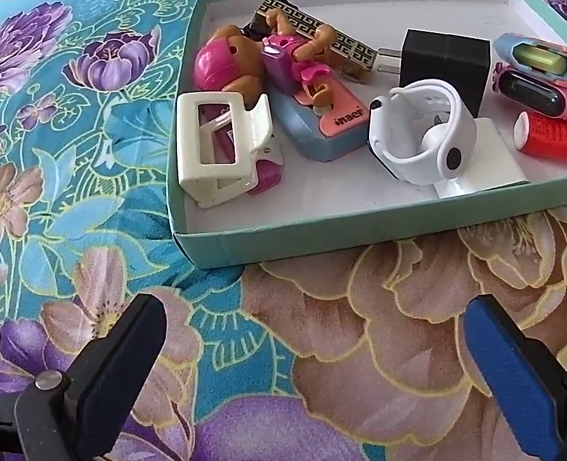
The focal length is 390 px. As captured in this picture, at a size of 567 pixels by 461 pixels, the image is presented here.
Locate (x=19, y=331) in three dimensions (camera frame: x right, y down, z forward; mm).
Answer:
(-137, 55, 163)

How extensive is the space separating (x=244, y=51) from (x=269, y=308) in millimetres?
130

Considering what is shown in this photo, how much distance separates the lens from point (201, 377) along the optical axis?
5.94 inches

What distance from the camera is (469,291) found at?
6.19 inches

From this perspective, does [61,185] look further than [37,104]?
No

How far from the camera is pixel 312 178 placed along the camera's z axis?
19.6 centimetres

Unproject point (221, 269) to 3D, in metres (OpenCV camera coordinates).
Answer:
(-0.029, 0.018, 0.178)

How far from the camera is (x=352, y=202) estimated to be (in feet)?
0.614

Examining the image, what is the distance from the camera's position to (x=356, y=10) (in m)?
0.280

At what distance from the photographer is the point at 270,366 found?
15.1 centimetres

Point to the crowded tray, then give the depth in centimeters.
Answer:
(417,220), 15.9 centimeters

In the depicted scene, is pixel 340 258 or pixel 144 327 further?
pixel 340 258

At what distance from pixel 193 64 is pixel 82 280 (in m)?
0.150

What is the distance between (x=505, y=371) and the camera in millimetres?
82

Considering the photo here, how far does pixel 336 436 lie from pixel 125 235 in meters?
0.137

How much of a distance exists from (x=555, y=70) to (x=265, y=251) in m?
0.179

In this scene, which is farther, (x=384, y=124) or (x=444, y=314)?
(x=384, y=124)

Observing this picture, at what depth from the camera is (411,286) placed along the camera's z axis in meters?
0.163
